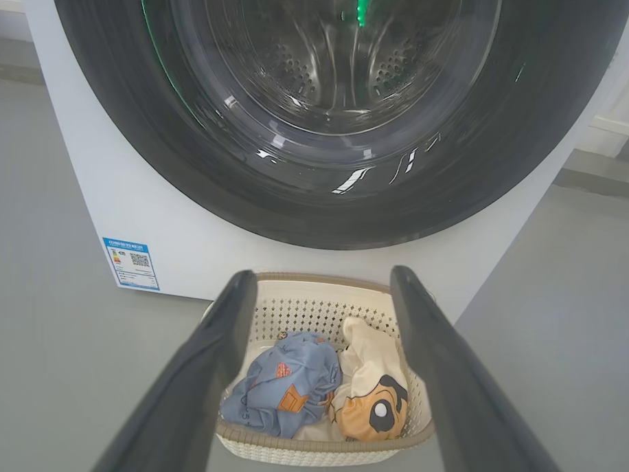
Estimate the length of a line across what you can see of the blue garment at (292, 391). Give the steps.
True span ≈ 11.6 cm
Edges: (252, 362), (323, 414)
Apparent span = √((323 − 252)² + (414 − 362)²) = 88 px
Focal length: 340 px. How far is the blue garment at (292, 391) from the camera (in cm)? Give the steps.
Depth = focal length × true span ÷ apparent span = 340 × 11.6 ÷ 88 = 44.8 cm
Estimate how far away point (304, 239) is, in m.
0.425
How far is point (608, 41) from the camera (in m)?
0.264
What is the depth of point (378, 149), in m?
0.404
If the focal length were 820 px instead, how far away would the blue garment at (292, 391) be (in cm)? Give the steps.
Depth = focal length × true span ÷ apparent span = 820 × 11.6 ÷ 88 = 108.1 cm
